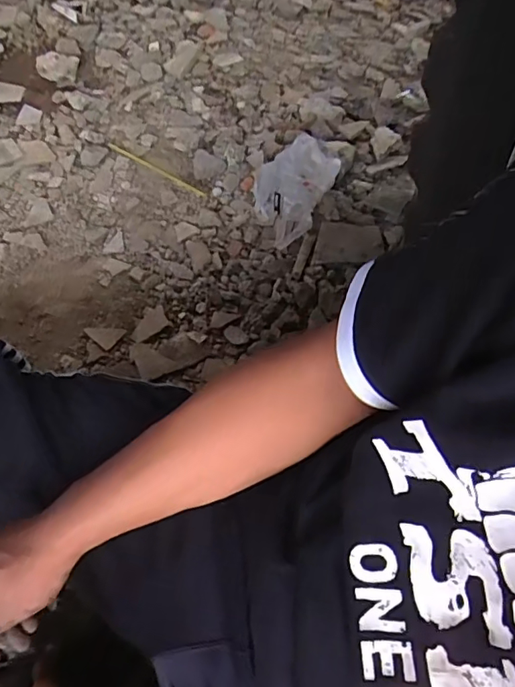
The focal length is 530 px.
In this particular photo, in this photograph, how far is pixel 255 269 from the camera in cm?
84.7

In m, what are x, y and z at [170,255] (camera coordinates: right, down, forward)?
(-0.143, -0.145, 0.866)

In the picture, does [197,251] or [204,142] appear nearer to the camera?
[197,251]

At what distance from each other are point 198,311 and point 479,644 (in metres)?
0.605

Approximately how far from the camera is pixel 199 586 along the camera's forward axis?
0.393 metres

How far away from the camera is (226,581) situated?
0.385 metres

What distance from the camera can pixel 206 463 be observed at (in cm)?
40.3

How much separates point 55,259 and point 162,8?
0.684 meters

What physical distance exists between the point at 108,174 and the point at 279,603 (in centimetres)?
83.8

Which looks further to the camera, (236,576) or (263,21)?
(263,21)

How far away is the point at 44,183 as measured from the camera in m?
0.939

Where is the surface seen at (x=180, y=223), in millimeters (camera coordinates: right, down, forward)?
(-133, -207, 904)

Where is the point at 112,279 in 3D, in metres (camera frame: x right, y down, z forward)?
(-0.231, -0.103, 0.843)

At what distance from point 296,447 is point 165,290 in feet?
1.573

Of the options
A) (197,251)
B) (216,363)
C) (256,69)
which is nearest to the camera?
(216,363)

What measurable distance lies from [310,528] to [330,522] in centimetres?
2.2

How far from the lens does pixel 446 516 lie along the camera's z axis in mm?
276

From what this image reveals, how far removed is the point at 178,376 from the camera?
2.460 feet

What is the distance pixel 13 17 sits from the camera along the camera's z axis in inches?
45.89

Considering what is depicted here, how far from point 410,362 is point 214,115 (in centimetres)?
89.9

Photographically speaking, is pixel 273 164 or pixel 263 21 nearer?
pixel 273 164

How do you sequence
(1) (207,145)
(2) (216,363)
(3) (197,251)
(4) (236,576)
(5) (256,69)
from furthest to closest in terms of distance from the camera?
(5) (256,69)
(1) (207,145)
(3) (197,251)
(2) (216,363)
(4) (236,576)

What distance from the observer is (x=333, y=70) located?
1098 mm
